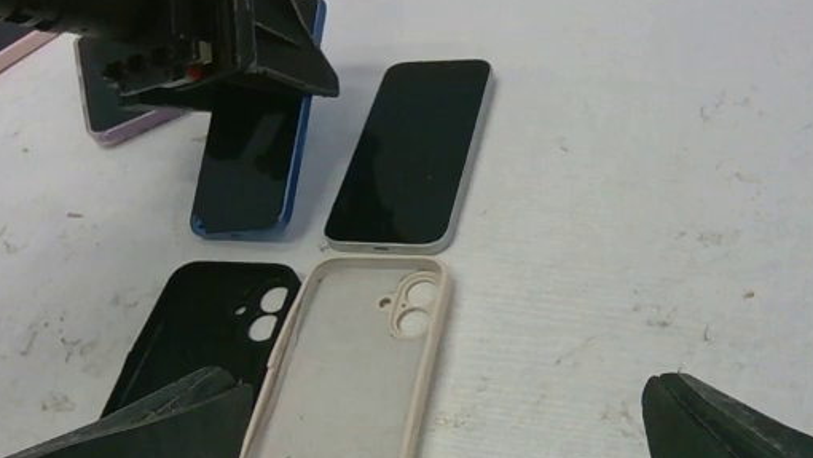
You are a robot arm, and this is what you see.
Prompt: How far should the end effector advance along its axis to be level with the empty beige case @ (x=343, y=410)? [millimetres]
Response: around 79 millimetres

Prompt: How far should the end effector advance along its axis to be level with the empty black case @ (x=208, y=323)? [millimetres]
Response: around 137 millimetres

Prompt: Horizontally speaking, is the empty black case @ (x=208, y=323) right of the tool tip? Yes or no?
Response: no

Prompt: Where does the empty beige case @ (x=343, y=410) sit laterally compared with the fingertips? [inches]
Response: 1.9 inches to the left

